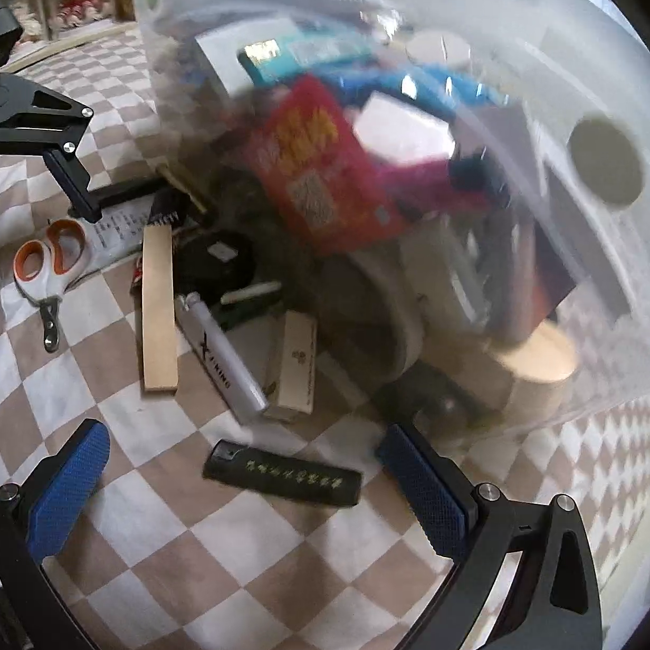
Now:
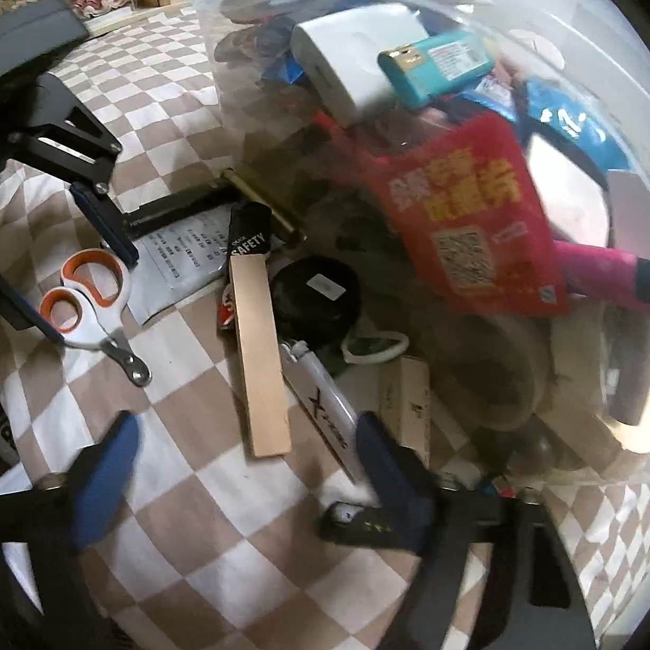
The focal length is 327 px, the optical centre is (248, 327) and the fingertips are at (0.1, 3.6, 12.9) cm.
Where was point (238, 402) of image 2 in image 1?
[139, 345]
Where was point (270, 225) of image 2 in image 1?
[187, 208]
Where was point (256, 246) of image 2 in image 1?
[170, 222]
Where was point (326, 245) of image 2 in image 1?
[232, 221]
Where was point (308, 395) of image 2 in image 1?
[198, 341]
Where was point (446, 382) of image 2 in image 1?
[341, 343]
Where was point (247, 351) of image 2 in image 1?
[146, 302]
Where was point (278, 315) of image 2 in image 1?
[180, 275]
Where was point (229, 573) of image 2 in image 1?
[120, 502]
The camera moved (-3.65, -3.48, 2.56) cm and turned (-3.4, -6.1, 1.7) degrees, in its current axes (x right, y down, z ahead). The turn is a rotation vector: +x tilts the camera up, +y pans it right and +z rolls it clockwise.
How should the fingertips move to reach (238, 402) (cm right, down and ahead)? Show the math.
Match in image 1: (139, 345)
Lens distortion: small
Without the rotation = (139, 345) rotated by (3.4, 6.1, -1.7) degrees = (177, 328)
Shift in y = 328 - 402 = -74 px
Pixels from centre = 328 - 327 = 1 px
Depth = (focal length × move down - pixels from centre × move ahead) / shift = (327 × (-3.48) - 1 × 2.56) / (-74) = (-1137.96 - 2.56) / (-74) = -1140.52 / (-74) = 15.4 cm
Right of the camera = (x - centre x) × depth / focal length = (238 - 248) × 15.4 / 327 = -0.5 cm
Down from the camera = (y - centre y) × depth / focal length = (402 - 327) × 15.4 / 327 = 3.5 cm
From the fingertips = (right, down, depth) - fingertips = (-0.5, 3.5, 15.4) - (0.1, 3.6, 12.9) = (-0.6, -0.1, 2.5) cm
Would closing now pinch that exact spot? no
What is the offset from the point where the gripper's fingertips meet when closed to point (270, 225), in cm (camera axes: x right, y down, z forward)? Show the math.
Match in image 1: (187, 208)
Lens distortion: too large to triangulate
Depth ≈ 18.2 cm
Right of the camera ≈ 1.3 cm
Down from the camera ≈ -5.9 cm
From the fingertips = (right, down, depth) - fingertips = (1.3, -5.9, 18.2) - (0.1, 3.6, 12.9) = (1.2, -9.5, 5.3) cm
Would closing now pinch that exact spot? no
